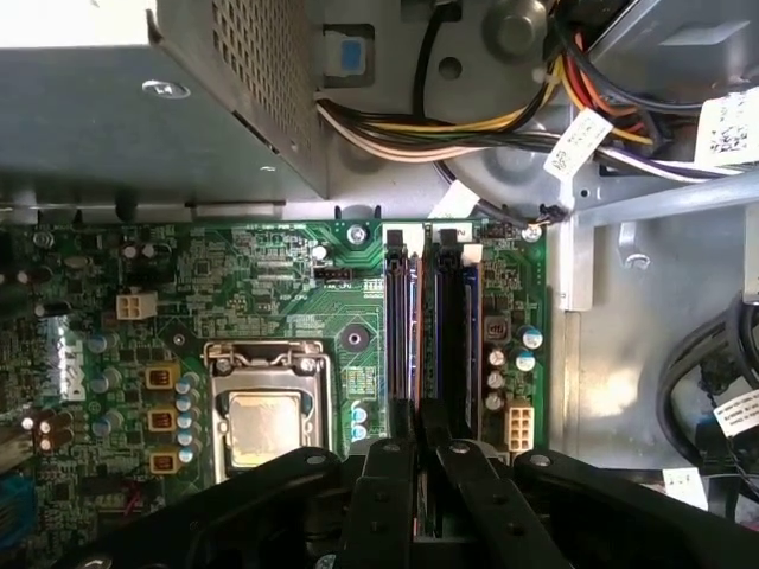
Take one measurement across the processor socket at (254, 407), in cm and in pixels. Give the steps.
Actual span ≈ 5.0 cm
Edges: (211, 412), (330, 401)
Span in the image = √((330 − 211)² + (412 − 401)²) = 120 px
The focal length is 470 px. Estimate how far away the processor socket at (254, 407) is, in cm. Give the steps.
Depth = focal length × actual span ÷ span in the image = 470 × 5.0 ÷ 120 = 19.6 cm
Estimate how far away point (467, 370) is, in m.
0.188
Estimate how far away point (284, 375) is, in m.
0.195
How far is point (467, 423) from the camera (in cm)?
18.7
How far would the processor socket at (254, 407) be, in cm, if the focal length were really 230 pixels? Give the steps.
Depth = focal length × actual span ÷ span in the image = 230 × 5.0 ÷ 120 = 9.6 cm
